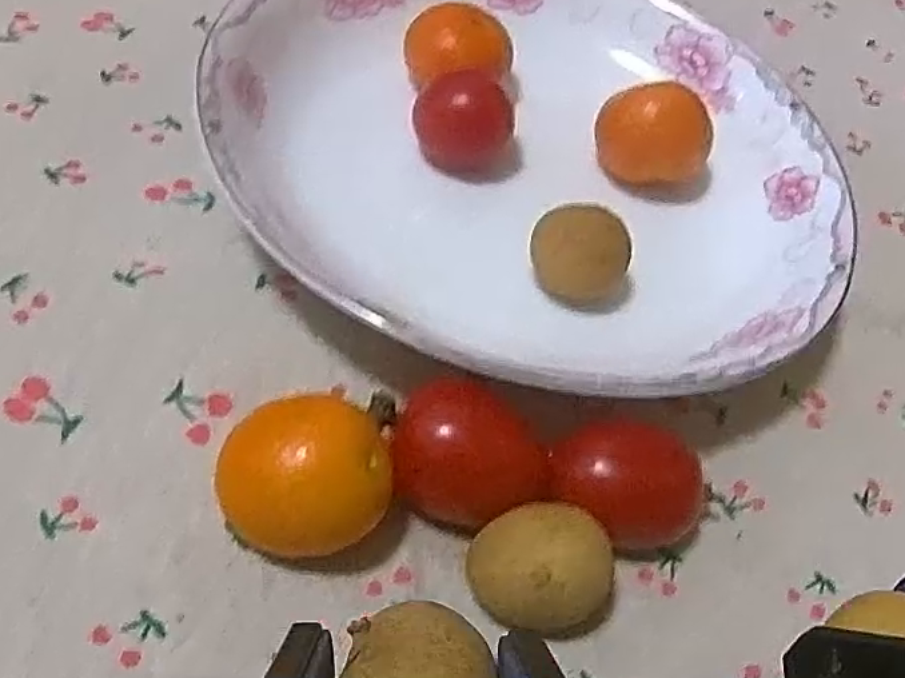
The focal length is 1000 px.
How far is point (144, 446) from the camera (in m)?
0.219
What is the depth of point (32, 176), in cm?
25.5
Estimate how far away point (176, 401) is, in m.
0.226
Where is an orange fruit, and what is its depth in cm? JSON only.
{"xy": [302, 469], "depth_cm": 19.3}
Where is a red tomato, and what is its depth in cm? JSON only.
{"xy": [473, 457], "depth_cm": 20.6}
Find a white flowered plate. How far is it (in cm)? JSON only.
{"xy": [302, 90], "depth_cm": 27.4}
